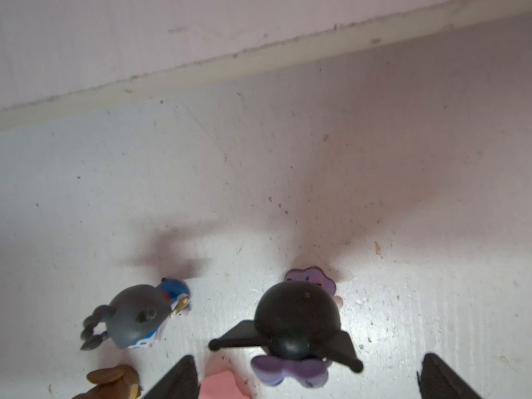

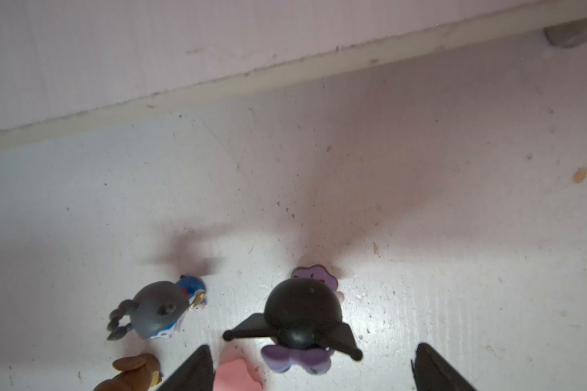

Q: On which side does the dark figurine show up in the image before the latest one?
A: left
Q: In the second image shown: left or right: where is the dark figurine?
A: left
